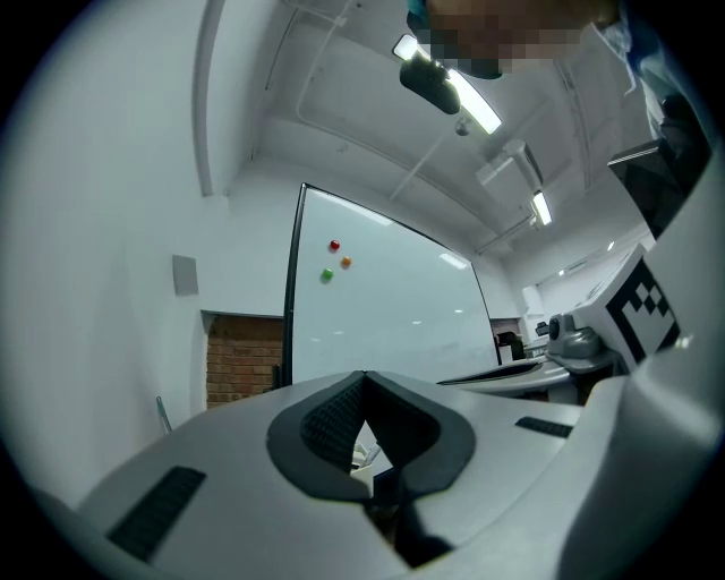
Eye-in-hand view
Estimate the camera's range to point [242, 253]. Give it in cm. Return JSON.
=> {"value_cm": 101}
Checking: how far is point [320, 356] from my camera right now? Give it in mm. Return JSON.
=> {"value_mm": 357}
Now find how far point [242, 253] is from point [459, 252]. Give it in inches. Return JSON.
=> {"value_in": 116}
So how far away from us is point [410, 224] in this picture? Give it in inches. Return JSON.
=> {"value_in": 83}
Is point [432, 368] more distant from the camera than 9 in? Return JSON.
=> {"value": true}
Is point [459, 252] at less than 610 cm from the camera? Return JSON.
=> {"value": true}
